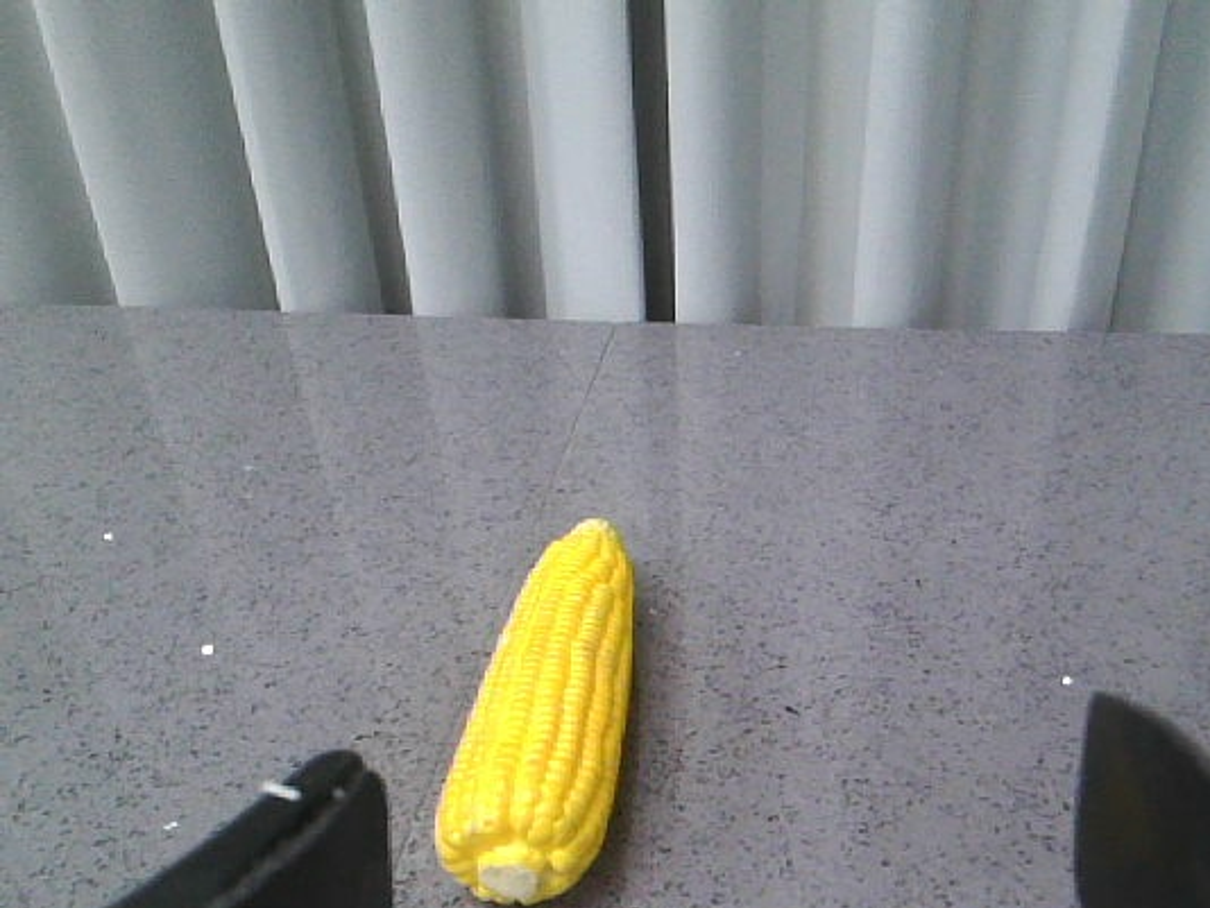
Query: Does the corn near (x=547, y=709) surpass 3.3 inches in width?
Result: no
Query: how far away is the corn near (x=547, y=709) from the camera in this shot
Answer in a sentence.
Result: The corn near (x=547, y=709) appears at a camera distance of 348 millimeters.
